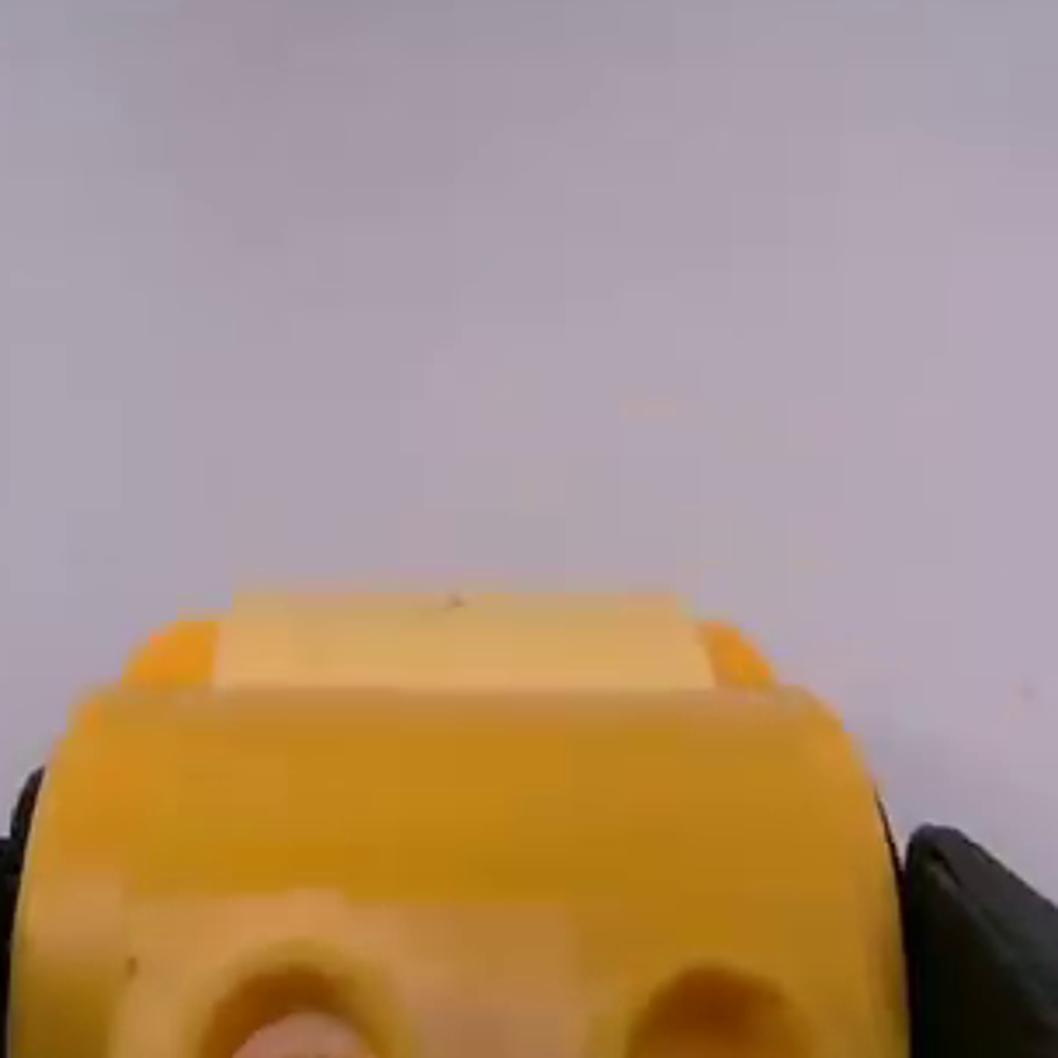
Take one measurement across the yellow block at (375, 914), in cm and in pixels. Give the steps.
Actual span ~ 5.0 cm
Edge pixels: (19, 914), (893, 914)
Span in the image = 893 - 19 = 874 px
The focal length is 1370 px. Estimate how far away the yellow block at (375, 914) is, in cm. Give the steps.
Distance = focal length * actual span / span in the image = 1370 * 5.0 / 874 = 7.8 cm
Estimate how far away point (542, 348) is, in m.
0.15
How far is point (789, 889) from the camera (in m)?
0.07
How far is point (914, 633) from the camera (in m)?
0.13
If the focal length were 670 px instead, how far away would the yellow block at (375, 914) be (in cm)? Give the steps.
Distance = focal length * actual span / span in the image = 670 * 5.0 / 874 = 3.8 cm
